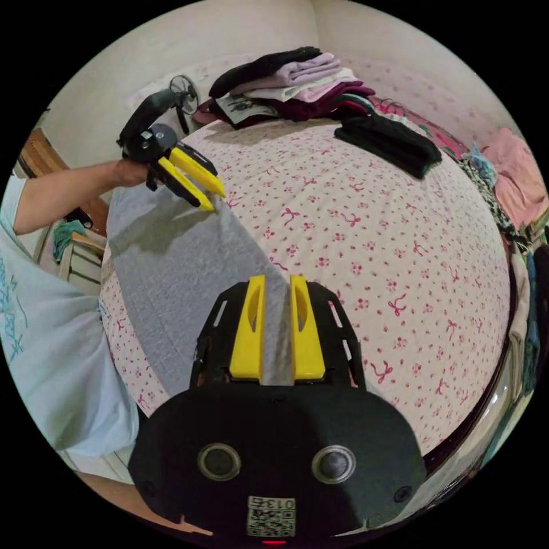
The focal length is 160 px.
<question>How much is the distance from point x=239, y=165 to point x=375, y=178? (Unit: cm)</question>
<answer>35.7</answer>
<question>farther from camera: point x=239, y=165 than point x=275, y=186?</question>
<answer>Yes.</answer>
<question>What's the camera depth reading for point x=375, y=178? (Unit: cm)</question>
<answer>29.9</answer>
